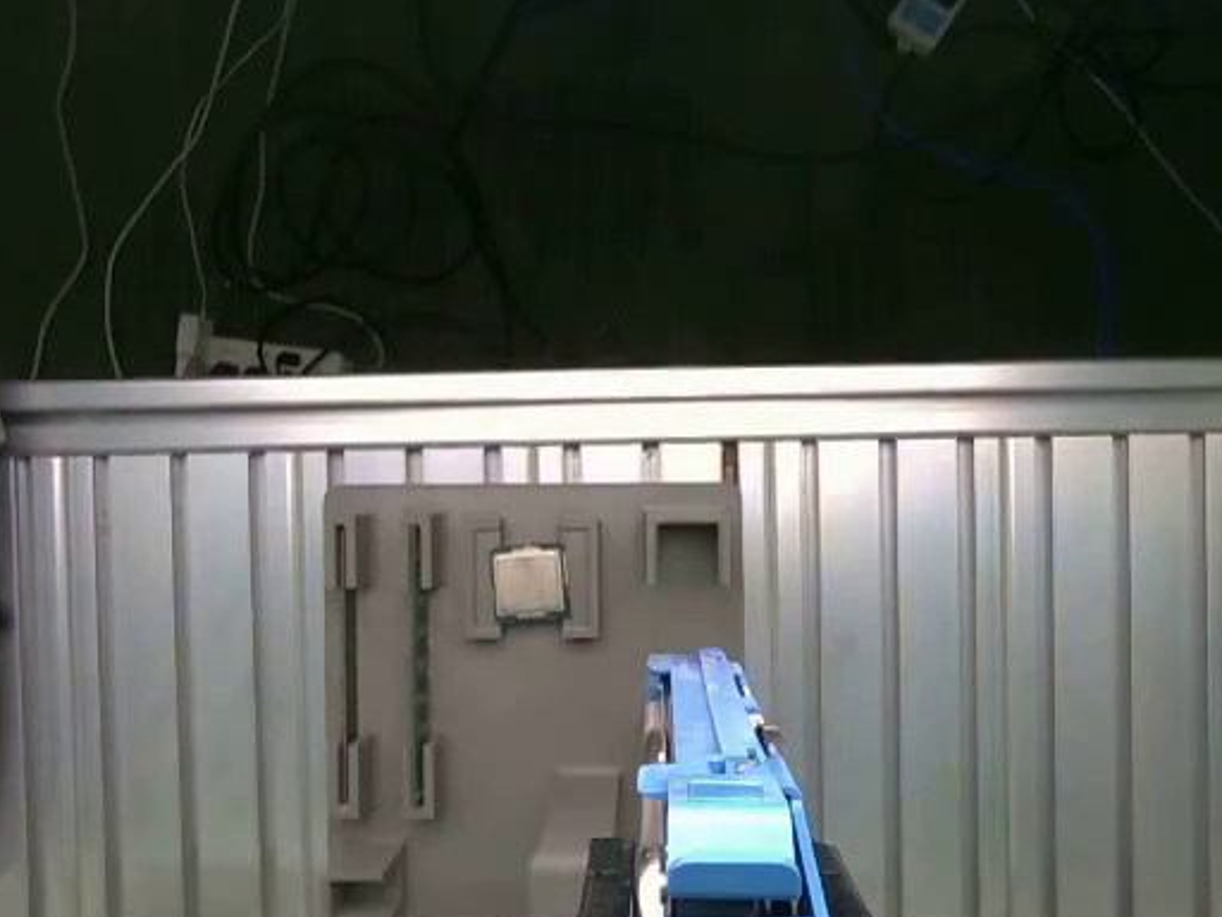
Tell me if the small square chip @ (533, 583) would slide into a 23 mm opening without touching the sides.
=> no
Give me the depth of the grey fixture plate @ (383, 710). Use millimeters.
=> about 464 mm
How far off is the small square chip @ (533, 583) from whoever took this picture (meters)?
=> about 0.455 m
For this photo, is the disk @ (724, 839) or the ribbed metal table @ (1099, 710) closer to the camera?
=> the disk
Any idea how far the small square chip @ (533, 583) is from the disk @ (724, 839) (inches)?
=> about 13.2 in
